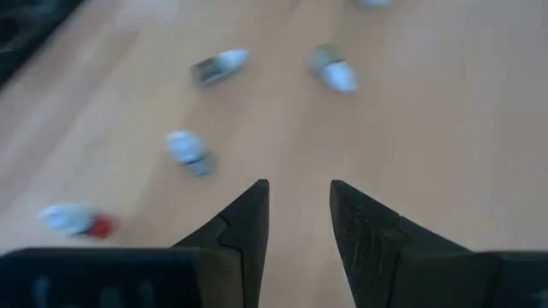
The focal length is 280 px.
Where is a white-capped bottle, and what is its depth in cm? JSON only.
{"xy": [328, 63], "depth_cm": 22.8}
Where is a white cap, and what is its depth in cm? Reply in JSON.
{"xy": [185, 145], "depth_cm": 17.7}
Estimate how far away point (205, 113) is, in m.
0.233
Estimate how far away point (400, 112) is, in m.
0.221
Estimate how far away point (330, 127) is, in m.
0.219
